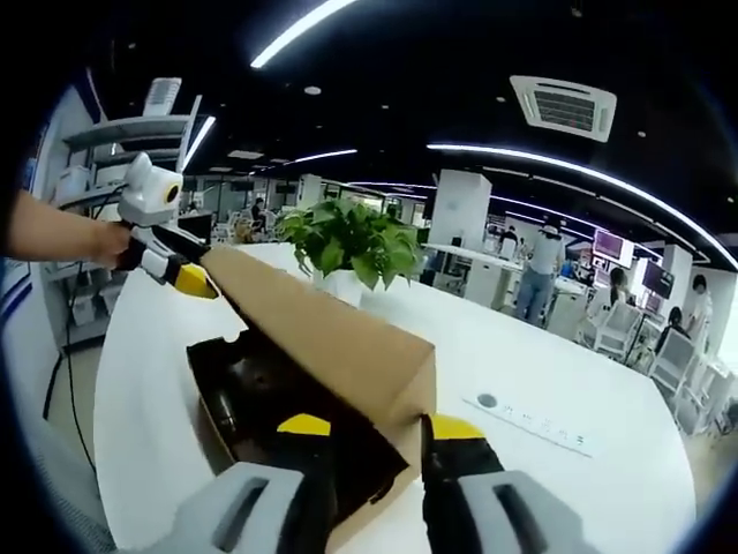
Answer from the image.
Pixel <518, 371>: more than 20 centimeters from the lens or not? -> Yes.
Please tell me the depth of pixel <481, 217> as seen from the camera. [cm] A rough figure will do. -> 500 centimeters, roughly.
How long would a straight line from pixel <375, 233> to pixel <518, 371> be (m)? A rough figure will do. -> approx 0.48 meters
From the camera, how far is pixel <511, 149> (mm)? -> The camera is 2966 millimeters from pixel <511, 149>.
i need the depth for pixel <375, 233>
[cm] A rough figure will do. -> I'd estimate 57 centimeters.
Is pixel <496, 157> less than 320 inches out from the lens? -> Yes.
